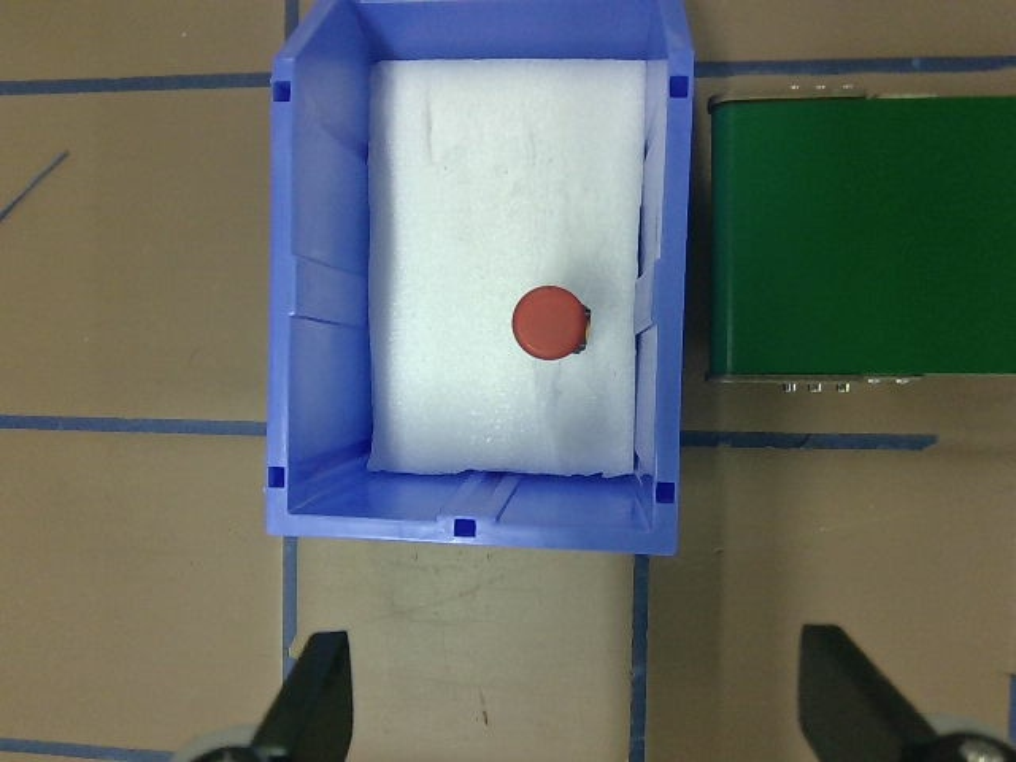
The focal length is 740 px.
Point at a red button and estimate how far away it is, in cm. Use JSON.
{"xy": [548, 323], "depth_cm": 37.6}
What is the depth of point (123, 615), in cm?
52.0
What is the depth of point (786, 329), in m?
0.400
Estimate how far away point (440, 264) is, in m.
0.459
